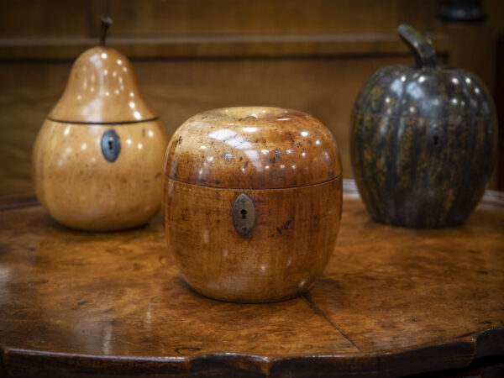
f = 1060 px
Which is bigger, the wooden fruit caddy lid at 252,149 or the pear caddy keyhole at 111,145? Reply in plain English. Looking at the pear caddy keyhole at 111,145 and the wooden fruit caddy lid at 252,149, the one that is larger in reality is the wooden fruit caddy lid.
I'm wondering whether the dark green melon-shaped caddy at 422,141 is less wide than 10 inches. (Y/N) Y.
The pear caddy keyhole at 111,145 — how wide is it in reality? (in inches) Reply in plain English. Side to side, the width of the pear caddy keyhole at 111,145 is about 0.6 inches.
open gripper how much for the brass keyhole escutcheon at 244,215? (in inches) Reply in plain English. The width of the brass keyhole escutcheon at 244,215 is 0.6 inches.
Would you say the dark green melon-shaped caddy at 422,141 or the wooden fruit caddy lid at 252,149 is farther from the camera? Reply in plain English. In this photo, of the dark green melon-shaped caddy at 422,141 and the wooden fruit caddy lid at 252,149, the more distant one is the dark green melon-shaped caddy.
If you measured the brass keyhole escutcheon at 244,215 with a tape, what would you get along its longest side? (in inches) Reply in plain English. Judging from the image, the brass keyhole escutcheon at 244,215 is about 1.1 inches long.
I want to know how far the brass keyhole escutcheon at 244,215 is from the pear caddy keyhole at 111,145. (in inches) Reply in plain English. The distance of the brass keyhole escutcheon at 244,215 from the pear caddy keyhole at 111,145 is about 7.3 inches.
